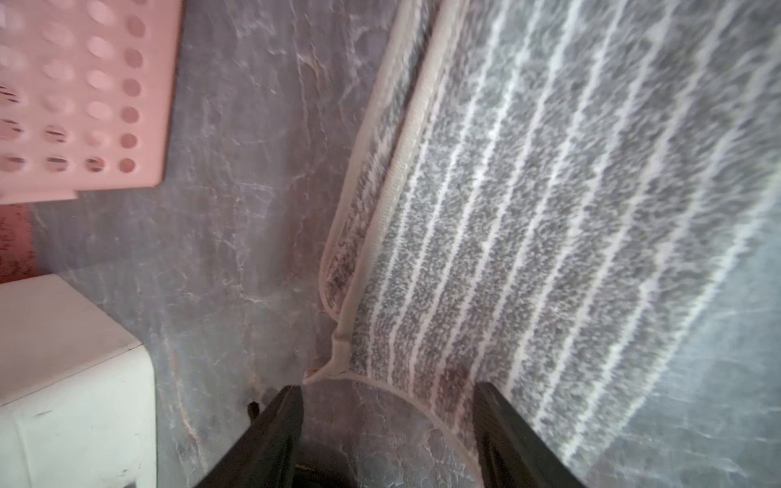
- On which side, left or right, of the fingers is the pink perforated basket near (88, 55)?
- Left.
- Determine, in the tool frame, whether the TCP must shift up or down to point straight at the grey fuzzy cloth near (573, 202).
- Up.
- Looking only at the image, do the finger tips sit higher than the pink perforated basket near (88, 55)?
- No.
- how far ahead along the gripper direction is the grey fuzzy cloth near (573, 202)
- Around 1.4 inches.
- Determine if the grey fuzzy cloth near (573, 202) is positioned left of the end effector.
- No.
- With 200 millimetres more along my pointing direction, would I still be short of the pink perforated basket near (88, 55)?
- No.
